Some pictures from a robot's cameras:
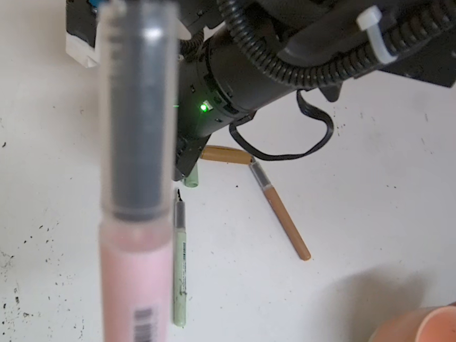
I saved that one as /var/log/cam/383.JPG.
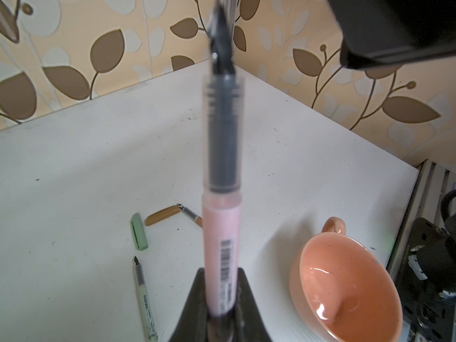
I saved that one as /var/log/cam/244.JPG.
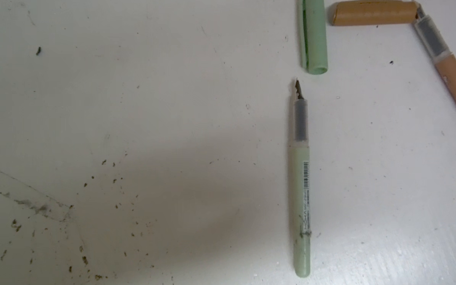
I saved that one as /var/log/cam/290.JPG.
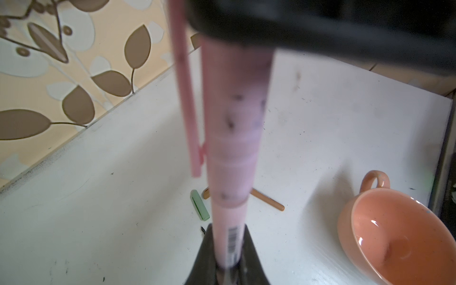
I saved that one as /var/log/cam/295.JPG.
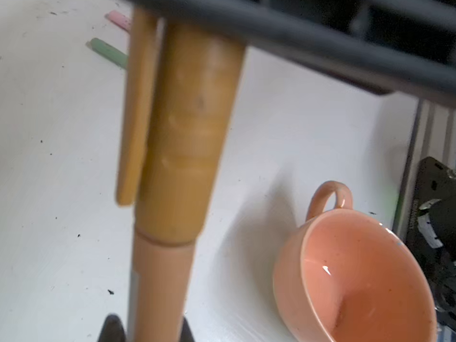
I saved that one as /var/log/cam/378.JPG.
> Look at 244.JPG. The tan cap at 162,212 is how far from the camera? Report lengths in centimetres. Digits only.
32.4
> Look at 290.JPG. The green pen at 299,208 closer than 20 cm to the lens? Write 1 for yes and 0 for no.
1
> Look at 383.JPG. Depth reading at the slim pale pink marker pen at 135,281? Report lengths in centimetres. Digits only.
5.2
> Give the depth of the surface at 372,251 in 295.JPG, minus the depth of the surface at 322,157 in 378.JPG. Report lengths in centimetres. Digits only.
-19.5
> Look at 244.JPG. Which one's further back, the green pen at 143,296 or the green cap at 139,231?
green cap
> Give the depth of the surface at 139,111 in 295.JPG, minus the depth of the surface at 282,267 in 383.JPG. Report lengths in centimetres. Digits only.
6.0
